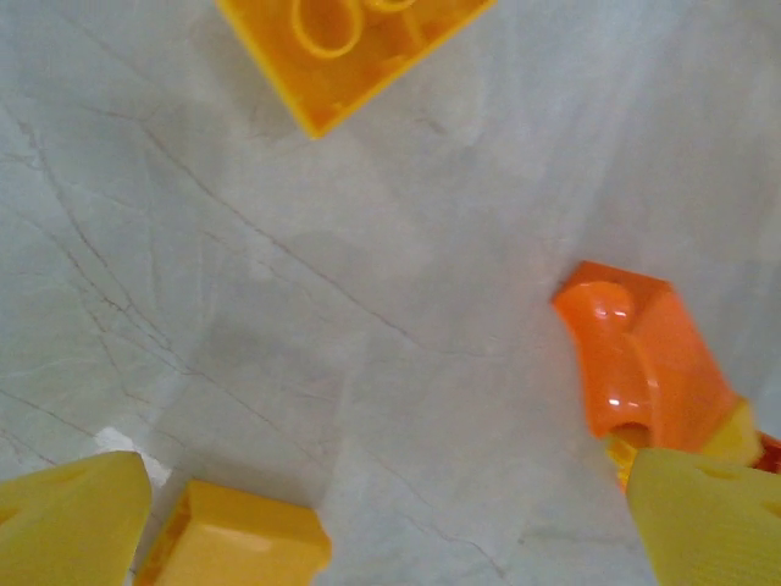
**Would you say the claw sits to the right of the orange curved lego at pixel (649, 371)? (Y/N)**
N

**Assume the gripper stays where it is. Does the larger yellow lego at pixel (330, 54) need to move right to align with it? (Y/N)**
Y

**To bring the orange curved lego at pixel (649, 371) over to the larger yellow lego at pixel (330, 54), does the robot need to move it down or up in the image?**
up

**To end up at the orange curved lego at pixel (649, 371), does the larger yellow lego at pixel (330, 54) have to move farther from the camera or closer to it?**
farther

